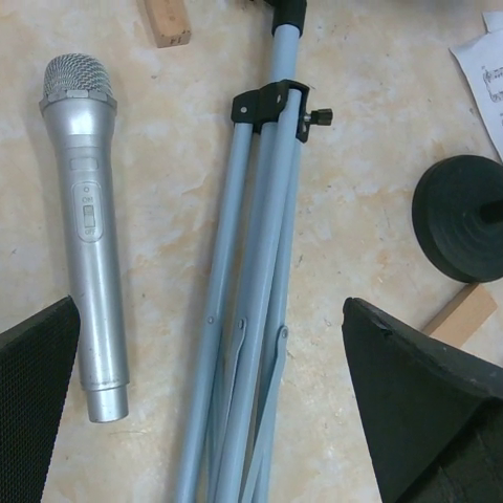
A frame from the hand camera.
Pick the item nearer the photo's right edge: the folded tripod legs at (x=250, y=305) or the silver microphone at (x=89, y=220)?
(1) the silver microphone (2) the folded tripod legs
(2)
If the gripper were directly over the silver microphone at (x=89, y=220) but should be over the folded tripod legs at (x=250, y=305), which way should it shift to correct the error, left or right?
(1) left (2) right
(2)
